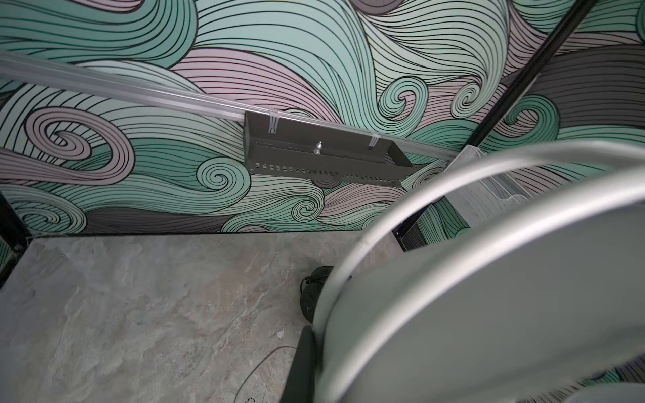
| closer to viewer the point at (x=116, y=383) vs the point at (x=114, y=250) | the point at (x=116, y=383) |
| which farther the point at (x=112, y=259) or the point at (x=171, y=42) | the point at (x=112, y=259) |
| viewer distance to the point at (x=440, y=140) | 741 mm |
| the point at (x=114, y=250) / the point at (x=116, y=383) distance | 302 mm |
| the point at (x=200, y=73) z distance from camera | 446 mm |
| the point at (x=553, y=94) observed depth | 600 mm |
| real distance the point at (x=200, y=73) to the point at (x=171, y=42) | 60 mm |
